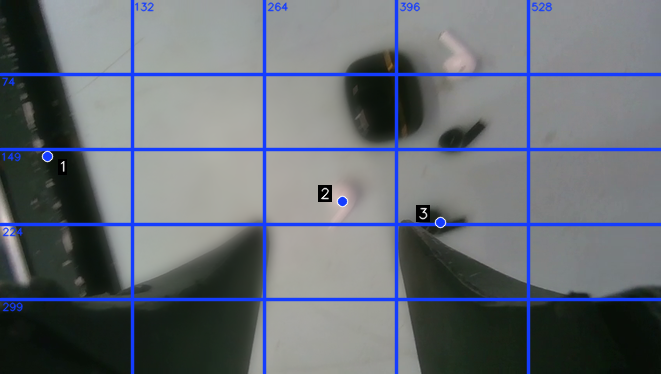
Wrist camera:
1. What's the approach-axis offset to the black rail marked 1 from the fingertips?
4.0 inches.
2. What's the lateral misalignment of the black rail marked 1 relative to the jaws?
8.8 inches left.
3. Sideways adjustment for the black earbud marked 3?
2.7 inches right.
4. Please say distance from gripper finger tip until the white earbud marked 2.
2.7 inches.
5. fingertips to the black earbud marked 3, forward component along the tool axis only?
1.4 inches.
